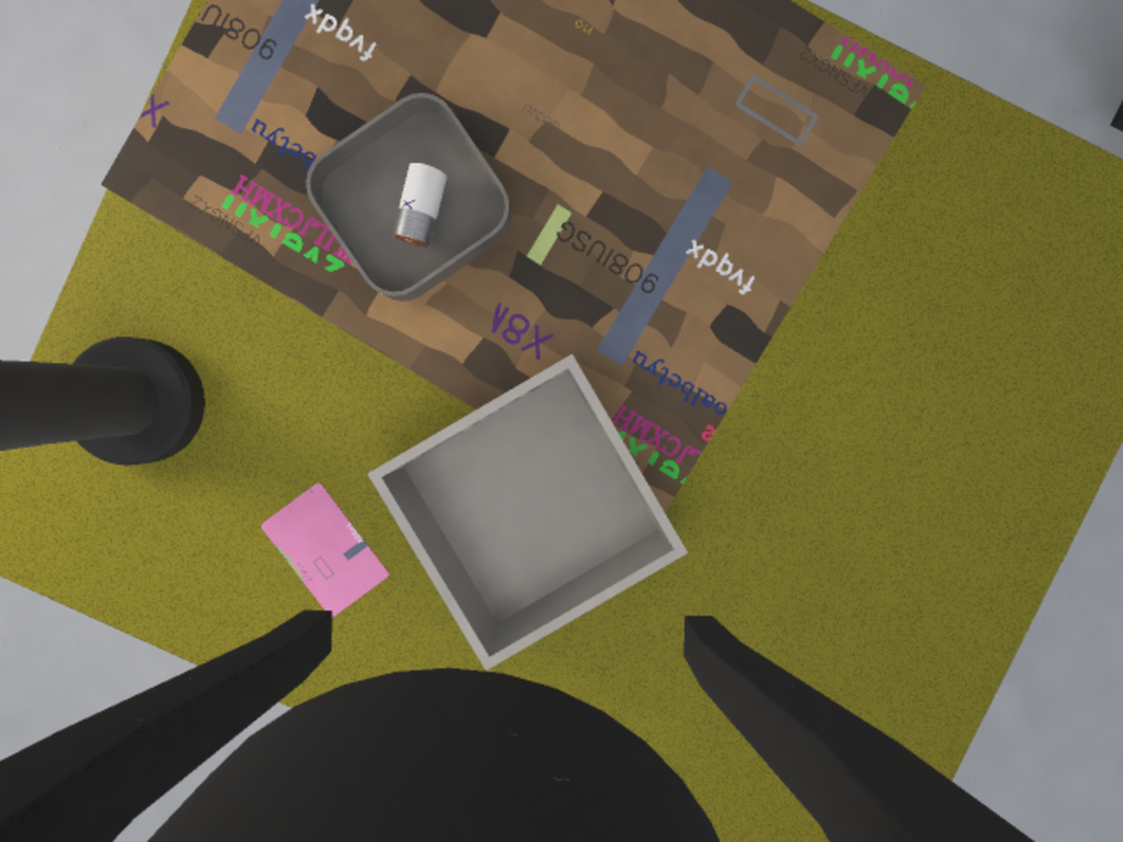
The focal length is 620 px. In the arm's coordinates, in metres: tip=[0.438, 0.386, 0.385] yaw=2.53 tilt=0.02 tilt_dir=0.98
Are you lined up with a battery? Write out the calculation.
Battery: at (420, 204)
Spot straight below the gripper: (536, 481)
Gap right in the picture ~ -0.082 m
Gap up in the picture ~ 0.189 m
Picture right, in the arm's axes = (cos(yaw), sin(yaw)) = (cos(2.53), sin(2.53)) = (-0.819, 0.574)
Picture up, in the arm's axes = (-sin(yaw), cos(yaw)) = (-0.574, -0.819)
Move = gap right * picture right + gap up * picture up = -0.082 * (-0.819, 0.574) + 0.189 * (-0.574, -0.819) = (-0.041, -0.202) m
New position = tip + move = (0.438, 0.386) + (-0.041, -0.202) = (0.397, 0.184) m
Distance to move = sqrt((-0.041)**2 + (-0.202)**2) = 0.206 m
Lined up (within 0.02 m)? 0.206 >= 0.02, so no
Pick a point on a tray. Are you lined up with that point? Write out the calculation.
Tray: at (376, 188)
Spot straight below the gripper: (536, 481)
Gap right in the picture ~ -0.118 m
Gap up in the picture ~ 0.208 m
Picture right, in the arm's axes = (cos(yaw), sin(yaw)) = (cos(2.53), sin(2.53)) = (-0.819, 0.574)
Picture up, in the arm's axes = (-sin(yaw), cos(yaw)) = (-0.574, -0.819)
Move = gap right * picture right + gap up * picture up = -0.118 * (-0.819, 0.574) + 0.208 * (-0.574, -0.819) = (-0.023, -0.238) m
New position = tip + move = (0.438, 0.386) + (-0.023, -0.238) = (0.415, 0.148) m
Distance to move = sqrt((-0.023)**2 + (-0.238)**2) = 0.239 m
Lined up (within 0.02 m)? 0.239 >= 0.02, so no
